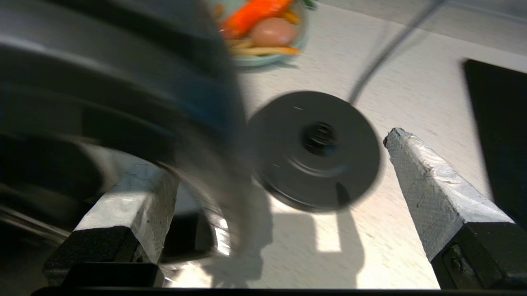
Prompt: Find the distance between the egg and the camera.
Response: roughly 33 cm

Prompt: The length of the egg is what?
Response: roughly 6 cm

